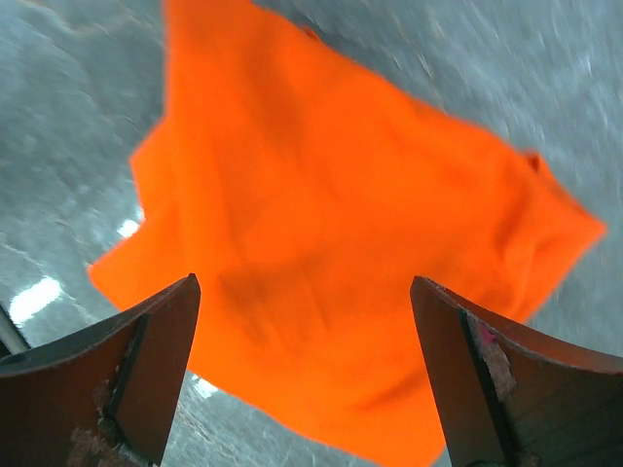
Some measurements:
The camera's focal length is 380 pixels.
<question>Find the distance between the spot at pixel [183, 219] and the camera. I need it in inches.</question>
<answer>7.1in.</answer>
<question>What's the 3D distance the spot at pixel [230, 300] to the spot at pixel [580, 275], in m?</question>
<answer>0.201m.</answer>
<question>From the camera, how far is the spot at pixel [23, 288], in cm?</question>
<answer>23.8cm.</answer>
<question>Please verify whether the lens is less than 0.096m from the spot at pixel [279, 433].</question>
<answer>No.</answer>
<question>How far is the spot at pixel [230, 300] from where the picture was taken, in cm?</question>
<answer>19.1cm.</answer>
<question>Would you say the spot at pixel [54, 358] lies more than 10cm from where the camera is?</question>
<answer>No.</answer>
